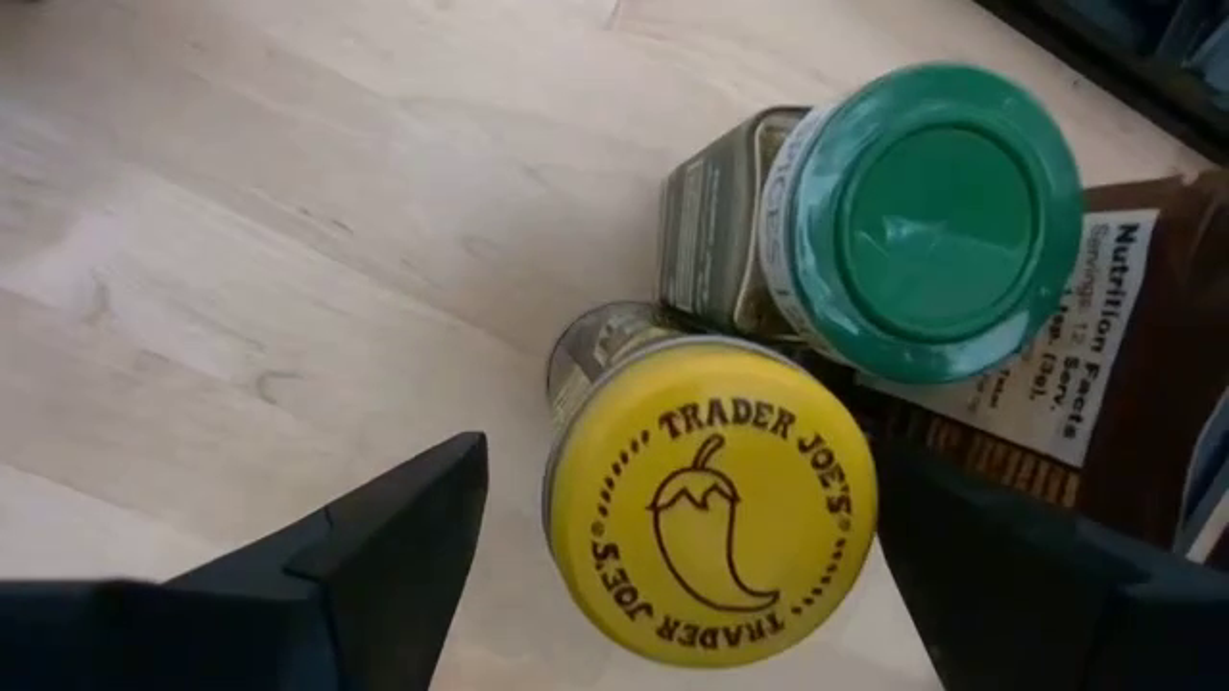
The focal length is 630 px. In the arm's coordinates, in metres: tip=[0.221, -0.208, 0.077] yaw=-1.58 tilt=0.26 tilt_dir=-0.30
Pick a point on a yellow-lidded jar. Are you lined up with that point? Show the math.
Yellow-lidded jar: at (711, 498)
Where the gripper would land: (678, 453)
Gap right in the picture ≈ 0.001 m
Gap up in the picture ≈ 0.000 m
Picture right, in the arm's axes = (cos(yaw), sin(yaw)) = (cos(-1.58), sin(-1.58)) = (-0.009, -1.000)
Picture up, in the arm's axes = (-sin(yaw), cos(yaw)) = (1.000, -0.009)
Move = gap right · picture right + gap up · picture up = 0.001 · (-0.009, -1.000) + 0.000 · (1.000, -0.009) = (0.000, -0.001) m
Target = tip + move = (0.221, -0.208) + (0.000, -0.001) = (0.221, -0.209) m
Length of the move = √(0.000² + (-0.001)²) = 0.001 m
Lined up (within 0.02 m)? 0.001 < 0.02, so yes
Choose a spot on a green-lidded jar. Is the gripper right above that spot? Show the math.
Green-lidded jar: at (936, 208)
Where the gripper would land: (678, 453)
Gap right in the picture ≈ 0.033 m
Gap up in the picture ≈ 0.040 m
Picture right, in the arm's axes = (cos(yaw), sin(yaw)) = (cos(-1.58), sin(-1.58)) = (-0.009, -1.000)
Picture up, in the arm's axes = (-sin(yaw), cos(yaw)) = (1.000, -0.009)
Move = gap right · picture right + gap up · picture up = 0.033 · (-0.009, -1.000) + 0.040 · (1.000, -0.009) = (0.040, -0.033) m
Target = tip + move = (0.221, -0.208) + (0.040, -0.033) = (0.261, -0.241) m
Length of the move = √(0.040² + (-0.033)²) = 0.052 m
Lined up (within 0.02 m)? 0.052 ≥ 0.02, so no
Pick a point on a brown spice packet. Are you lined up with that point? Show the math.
Brown spice packet: at (1133, 365)
Where the gripper would land: (678, 453)
Gap right in the picture ≈ 0.061 m
Gap up in the picture ≈ 0.019 m
Picture right, in the arm's axes = (cos(yaw), sin(yaw)) = (cos(-1.58), sin(-1.58)) = (-0.009, -1.000)
Picture up, in the arm's axes = (-sin(yaw), cos(yaw)) = (1.000, -0.009)
Move = gap right · picture right + gap up · picture up = 0.061 · (-0.009, -1.000) + 0.019 · (1.000, -0.009) = (0.018, -0.061) m
Target = tip + move = (0.221, -0.208) + (0.018, -0.061) = (0.239, -0.269) m
Length of the move = √(0.018² + (-0.061)²) = 0.064 m
Lined up (within 0.02 m)? 0.064 ≥ 0.02, so no
